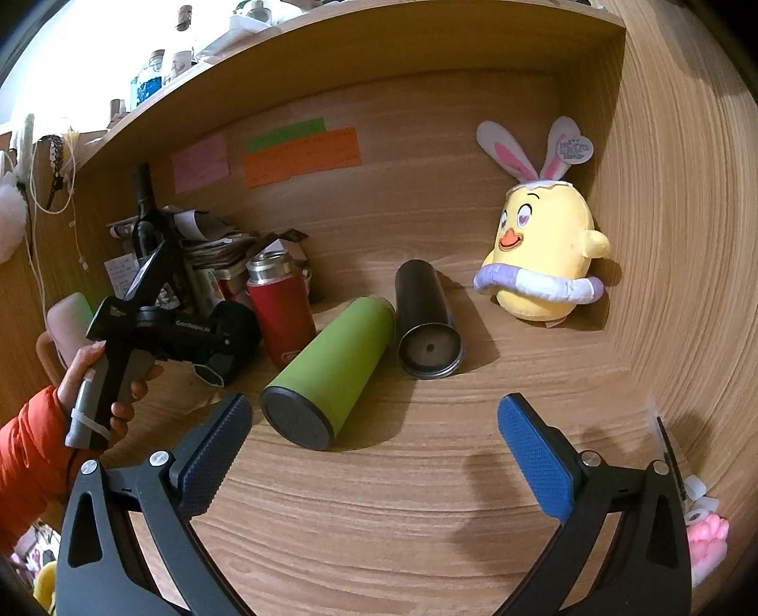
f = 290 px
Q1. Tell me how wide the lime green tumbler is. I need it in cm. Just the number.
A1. 6.1

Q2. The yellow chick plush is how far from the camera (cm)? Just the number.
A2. 27.7

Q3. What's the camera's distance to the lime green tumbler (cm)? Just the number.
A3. 19.1

